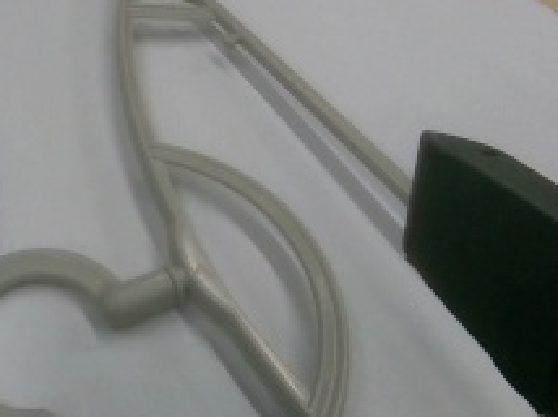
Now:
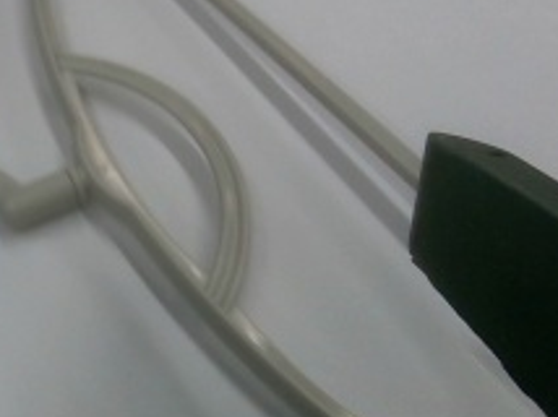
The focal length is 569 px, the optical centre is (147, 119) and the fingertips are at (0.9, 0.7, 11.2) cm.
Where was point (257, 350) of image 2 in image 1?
out of view
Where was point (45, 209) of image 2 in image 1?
[145, 308]
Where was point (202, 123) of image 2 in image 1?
[293, 223]
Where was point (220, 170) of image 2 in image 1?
[314, 276]
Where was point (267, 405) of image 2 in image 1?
out of view
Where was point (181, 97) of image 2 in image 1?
[269, 194]
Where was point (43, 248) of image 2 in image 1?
[142, 349]
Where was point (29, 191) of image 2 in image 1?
[129, 288]
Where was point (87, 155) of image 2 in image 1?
[182, 250]
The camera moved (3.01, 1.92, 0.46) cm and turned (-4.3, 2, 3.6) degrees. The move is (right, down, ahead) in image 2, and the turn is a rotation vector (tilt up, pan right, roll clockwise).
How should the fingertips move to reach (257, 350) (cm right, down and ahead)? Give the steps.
Match in image 1: out of view, so can't triangulate
Estimated depth ≈ 16.4 cm
Right of the camera = (x - centre x) × depth / focal length = (257 - 147) × 16.4 / 569 = 3.2 cm
Down from the camera = (y - centre y) × depth / focal length = (350 - 119) × 16.4 / 569 = 6.7 cm
Offset = (right, down, depth) - fingertips = (3.2, 6.7, 16.4) - (0.9, 0.7, 11.2) = (2.3, 6.0, 5.2) cm
Between the fingers? no
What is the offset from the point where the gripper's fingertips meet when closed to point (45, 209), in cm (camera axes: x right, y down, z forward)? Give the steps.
Match in image 1: (145, 308)
Lens distortion: small
Without the rotation = (145, 308) rotated by (4.3, -2, -3.6) degrees = (136, 262)
Parallax in x = 136 - 45 = 91 px
Pixels from centre = 136 - 147 = -11 px
Depth = (focal length × move right - pixels from centre × move ahead) / parallax = (569 × 3.01 - (-11) × 0.46) / 91 = (1712.69 - (-5.06)) / 91 = 1717.75 / 91 = 18.9 cm
Right of the camera = (x - centre x) × depth / focal length = (45 - 147) × 18.9 / 569 = -3.4 cm
Down from the camera = (y - centre y) × depth / focal length = (209 - 119) × 18.9 / 569 = 3.0 cm
Offset = (right, down, depth) - fingertips = (-3.4, 3.0, 18.9) - (0.9, 0.7, 11.2) = (-4.3, 2.3, 7.7) cm
Between the fingers? no
